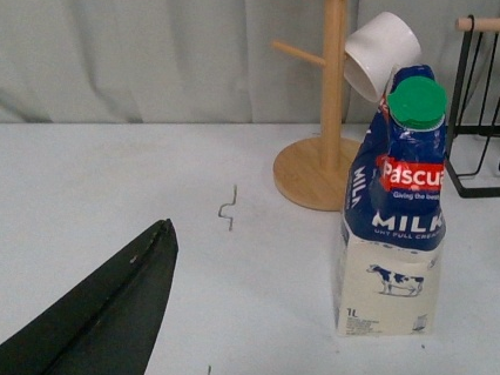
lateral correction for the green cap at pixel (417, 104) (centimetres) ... right: 4.7
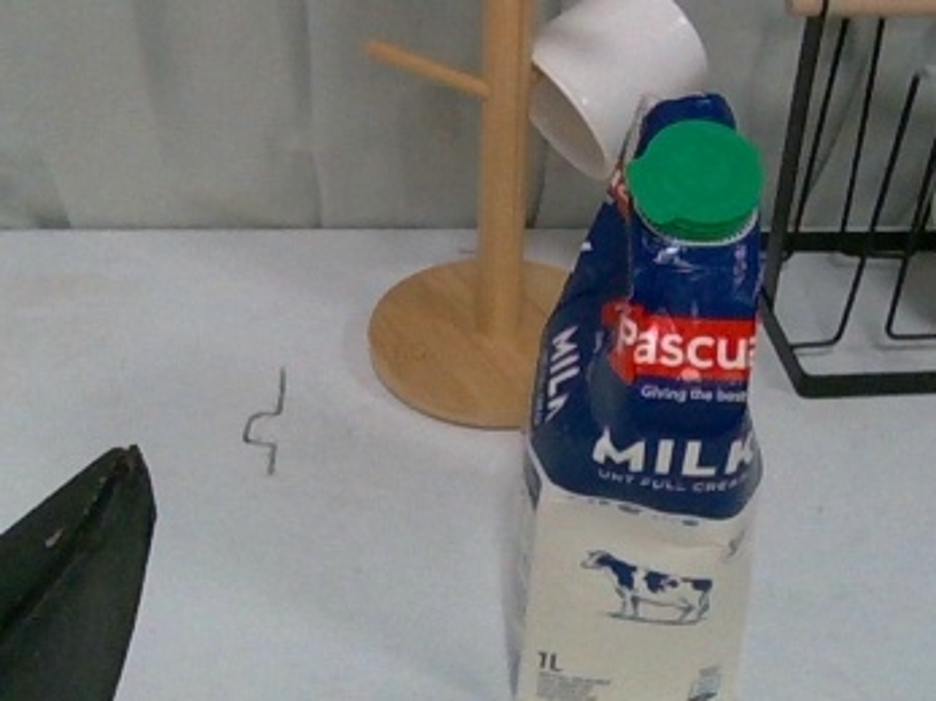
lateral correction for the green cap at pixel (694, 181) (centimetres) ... right: 4.5
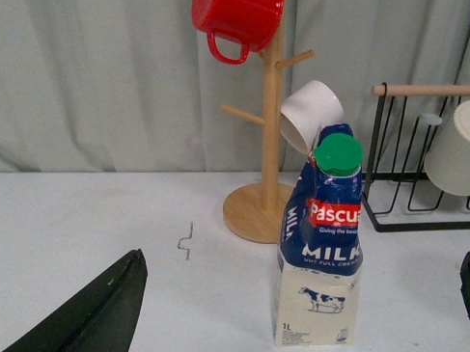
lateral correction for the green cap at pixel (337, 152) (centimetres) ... right: 4.3
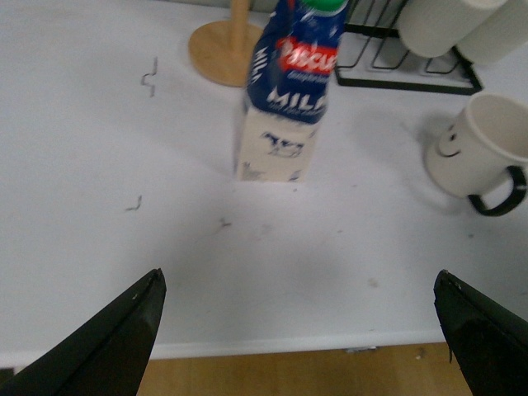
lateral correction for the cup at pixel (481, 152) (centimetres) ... right: 20.5
